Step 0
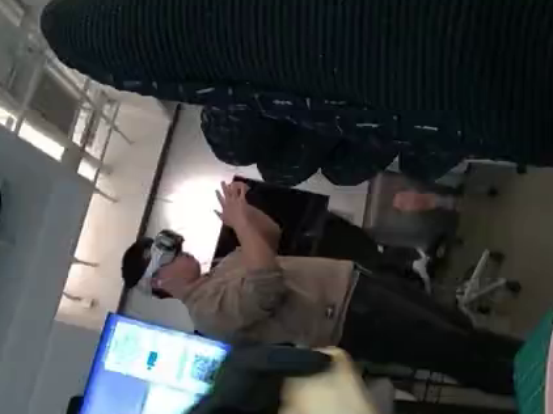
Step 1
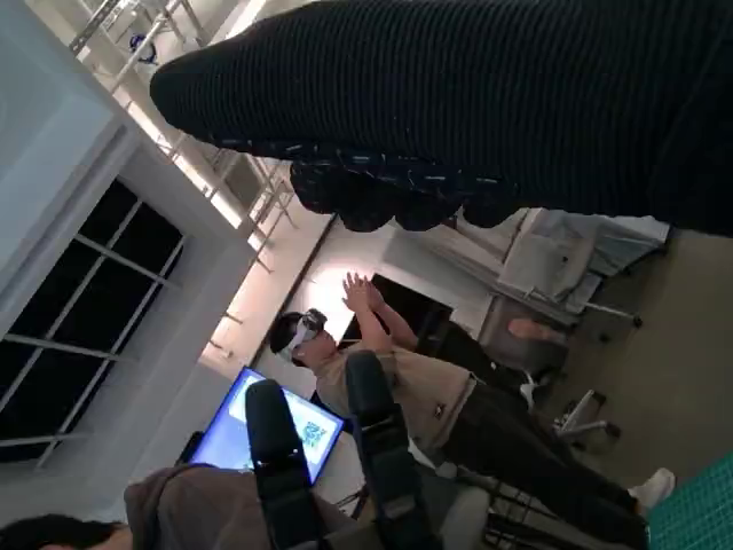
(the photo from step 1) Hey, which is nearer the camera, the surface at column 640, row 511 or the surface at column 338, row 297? The surface at column 640, row 511.
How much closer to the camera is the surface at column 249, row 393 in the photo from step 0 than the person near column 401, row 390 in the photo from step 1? 141.2 centimeters.
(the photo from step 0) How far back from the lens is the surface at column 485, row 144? 7.2 centimeters.
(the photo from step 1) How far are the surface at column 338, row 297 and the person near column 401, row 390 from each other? 297.6 centimeters.
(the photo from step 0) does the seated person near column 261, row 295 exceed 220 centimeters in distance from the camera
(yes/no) No.
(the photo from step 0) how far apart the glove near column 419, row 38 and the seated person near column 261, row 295 121.0 centimeters.
